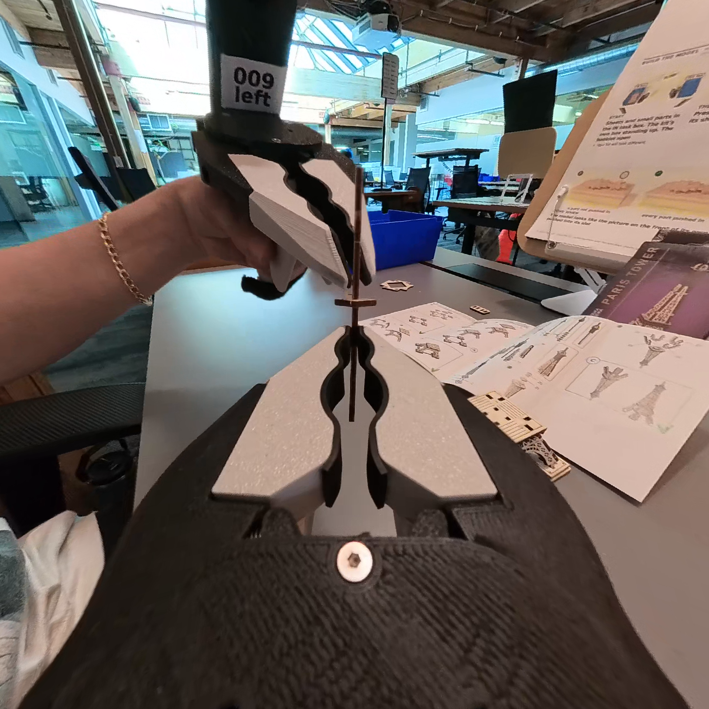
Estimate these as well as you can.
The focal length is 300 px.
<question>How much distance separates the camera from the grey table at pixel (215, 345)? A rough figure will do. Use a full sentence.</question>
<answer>The depth at the grey table at pixel (215, 345) is 39 cm.</answer>
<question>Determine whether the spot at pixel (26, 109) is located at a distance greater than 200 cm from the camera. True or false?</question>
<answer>true</answer>
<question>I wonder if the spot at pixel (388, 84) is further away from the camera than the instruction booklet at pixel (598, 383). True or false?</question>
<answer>true</answer>
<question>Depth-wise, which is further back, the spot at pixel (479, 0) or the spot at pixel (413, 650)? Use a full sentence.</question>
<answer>Seen from the camera, of the spot at pixel (479, 0) and the spot at pixel (413, 650) the further one is the spot at pixel (479, 0).</answer>
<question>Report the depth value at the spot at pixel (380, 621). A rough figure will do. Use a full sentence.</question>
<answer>Looking through the camera, the spot at pixel (380, 621) is about 4 cm away.</answer>
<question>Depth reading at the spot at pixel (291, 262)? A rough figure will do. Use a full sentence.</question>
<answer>Along the camera's viewing axis, the spot at pixel (291, 262) is 16 cm out.</answer>
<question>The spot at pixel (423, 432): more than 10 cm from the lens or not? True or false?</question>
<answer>false</answer>
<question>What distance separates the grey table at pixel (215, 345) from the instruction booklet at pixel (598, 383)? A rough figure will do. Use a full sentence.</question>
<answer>Between the grey table at pixel (215, 345) and the instruction booklet at pixel (598, 383), the distance is 42 cm.</answer>
